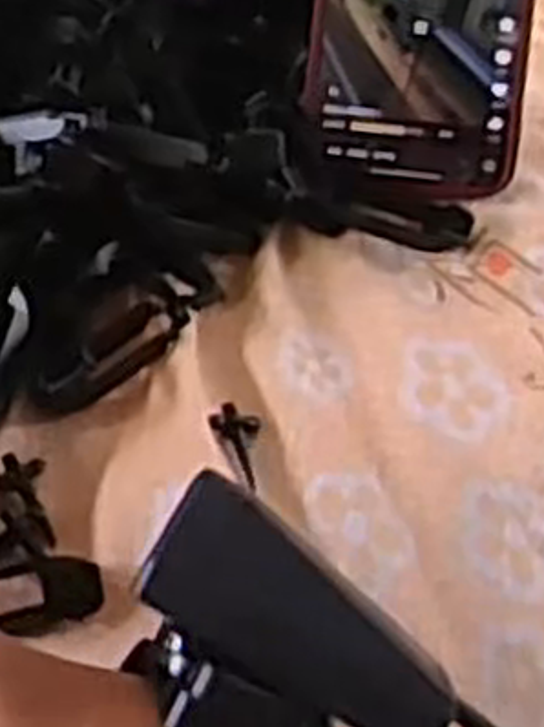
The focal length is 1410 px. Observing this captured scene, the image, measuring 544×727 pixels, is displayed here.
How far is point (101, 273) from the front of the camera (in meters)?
0.48

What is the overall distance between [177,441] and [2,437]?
57 mm

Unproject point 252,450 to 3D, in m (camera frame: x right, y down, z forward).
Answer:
(-0.006, 0.027, 0.455)

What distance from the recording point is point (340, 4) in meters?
0.50

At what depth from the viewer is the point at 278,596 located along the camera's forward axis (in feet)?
1.02

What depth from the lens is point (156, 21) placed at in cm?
49.7

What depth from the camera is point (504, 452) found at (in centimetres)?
45.0

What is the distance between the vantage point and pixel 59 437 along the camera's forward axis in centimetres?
45.6

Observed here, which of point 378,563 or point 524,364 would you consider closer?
point 378,563

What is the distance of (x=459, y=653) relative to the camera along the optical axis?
40.9cm

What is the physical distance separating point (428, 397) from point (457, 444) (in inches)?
0.74

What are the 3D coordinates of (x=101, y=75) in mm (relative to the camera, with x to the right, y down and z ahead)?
(-60, -102, 492)

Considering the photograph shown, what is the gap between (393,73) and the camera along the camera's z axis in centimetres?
50.9

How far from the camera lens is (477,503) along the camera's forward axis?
437 millimetres

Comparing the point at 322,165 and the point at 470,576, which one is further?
the point at 322,165

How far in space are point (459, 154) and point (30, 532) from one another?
0.675 ft

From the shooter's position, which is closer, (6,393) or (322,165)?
(6,393)

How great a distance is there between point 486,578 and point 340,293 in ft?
0.39

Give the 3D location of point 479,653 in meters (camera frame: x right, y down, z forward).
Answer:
(0.056, 0.078, 0.409)

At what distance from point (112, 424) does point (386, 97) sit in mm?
157
